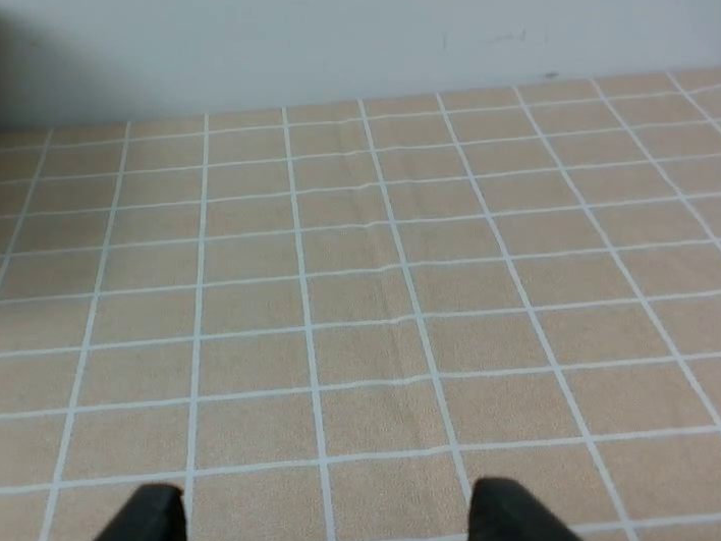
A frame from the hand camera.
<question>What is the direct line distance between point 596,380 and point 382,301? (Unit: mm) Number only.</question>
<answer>98</answer>
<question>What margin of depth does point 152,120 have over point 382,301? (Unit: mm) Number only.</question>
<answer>165</answer>
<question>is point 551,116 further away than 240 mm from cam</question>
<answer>yes</answer>
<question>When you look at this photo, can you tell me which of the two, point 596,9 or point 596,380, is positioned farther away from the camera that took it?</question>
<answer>point 596,9</answer>
